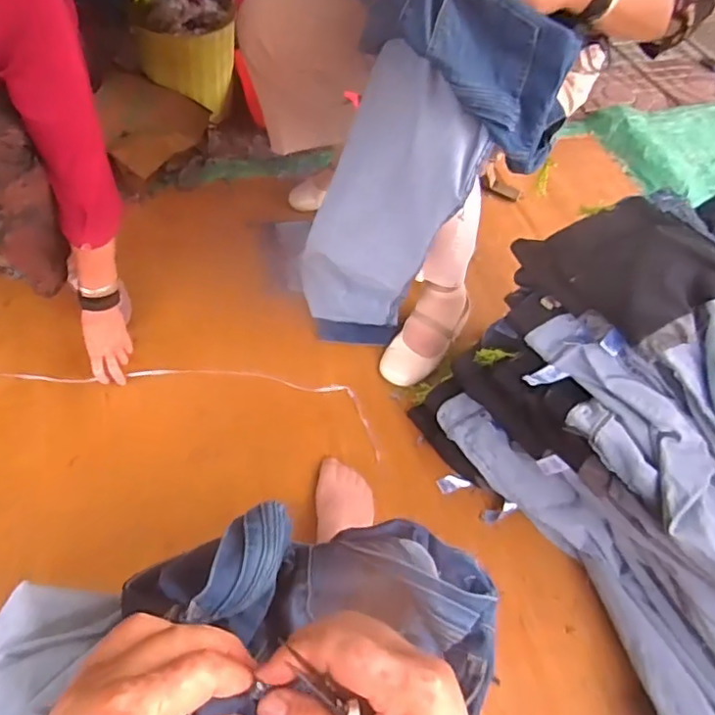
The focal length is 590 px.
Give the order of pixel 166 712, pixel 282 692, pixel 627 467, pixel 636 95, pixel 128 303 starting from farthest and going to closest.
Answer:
pixel 636 95
pixel 128 303
pixel 627 467
pixel 282 692
pixel 166 712

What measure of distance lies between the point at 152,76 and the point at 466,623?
4.423 ft

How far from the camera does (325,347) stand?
1139 millimetres

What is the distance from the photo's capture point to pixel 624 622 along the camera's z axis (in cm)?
87.6

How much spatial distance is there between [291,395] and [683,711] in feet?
2.333

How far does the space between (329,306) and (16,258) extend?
54.6cm

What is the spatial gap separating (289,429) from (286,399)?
6.0cm

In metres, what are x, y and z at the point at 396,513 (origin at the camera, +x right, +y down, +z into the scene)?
(0.061, 0.259, 0.993)

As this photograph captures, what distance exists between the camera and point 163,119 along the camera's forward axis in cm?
133.4

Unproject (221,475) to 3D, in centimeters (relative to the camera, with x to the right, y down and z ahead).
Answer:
(-23.8, 20.4, 100.6)

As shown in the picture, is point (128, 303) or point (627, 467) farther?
point (128, 303)

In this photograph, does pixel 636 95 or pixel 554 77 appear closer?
pixel 554 77

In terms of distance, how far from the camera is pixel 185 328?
112.8 cm

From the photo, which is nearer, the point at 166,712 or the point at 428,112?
the point at 166,712

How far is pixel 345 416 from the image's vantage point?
105.5 centimetres

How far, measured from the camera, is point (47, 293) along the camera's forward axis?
91.7 cm

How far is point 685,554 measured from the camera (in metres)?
0.717

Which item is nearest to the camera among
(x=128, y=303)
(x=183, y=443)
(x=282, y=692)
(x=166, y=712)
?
(x=166, y=712)

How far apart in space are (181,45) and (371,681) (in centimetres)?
138.1

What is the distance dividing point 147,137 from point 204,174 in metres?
0.156

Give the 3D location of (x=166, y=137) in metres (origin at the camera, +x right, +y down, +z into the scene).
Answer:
(-0.454, -0.519, 1.330)

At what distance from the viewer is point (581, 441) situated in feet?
2.644

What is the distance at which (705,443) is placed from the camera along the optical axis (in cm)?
75.5
